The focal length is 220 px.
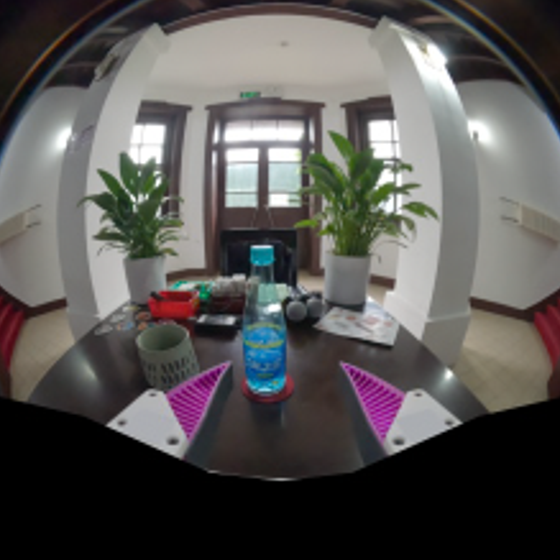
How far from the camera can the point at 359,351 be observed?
0.46 m

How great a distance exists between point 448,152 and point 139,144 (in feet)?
15.70

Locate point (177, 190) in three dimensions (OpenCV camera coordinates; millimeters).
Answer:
(-2110, -1832, 3988)

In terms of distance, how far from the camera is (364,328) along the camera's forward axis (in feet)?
1.86

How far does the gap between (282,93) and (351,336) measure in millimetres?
4848

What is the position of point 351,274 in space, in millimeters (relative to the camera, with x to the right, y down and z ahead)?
(236, -17, 713)

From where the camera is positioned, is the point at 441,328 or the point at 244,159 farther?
the point at 244,159

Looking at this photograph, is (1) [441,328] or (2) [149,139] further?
(2) [149,139]

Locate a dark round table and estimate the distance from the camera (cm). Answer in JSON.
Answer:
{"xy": [277, 428], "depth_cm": 27.3}

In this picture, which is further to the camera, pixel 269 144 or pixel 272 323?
pixel 269 144

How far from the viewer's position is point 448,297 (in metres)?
1.10

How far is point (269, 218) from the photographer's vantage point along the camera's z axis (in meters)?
4.61

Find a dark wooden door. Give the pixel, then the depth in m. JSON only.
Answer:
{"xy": [259, 167], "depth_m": 4.279}

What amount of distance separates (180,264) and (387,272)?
166.72 inches

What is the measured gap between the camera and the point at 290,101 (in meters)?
3.40

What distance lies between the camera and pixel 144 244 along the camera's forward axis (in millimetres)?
705

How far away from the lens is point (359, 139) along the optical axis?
3609 mm

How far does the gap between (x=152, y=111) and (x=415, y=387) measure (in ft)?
16.93

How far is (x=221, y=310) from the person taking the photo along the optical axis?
0.69 meters
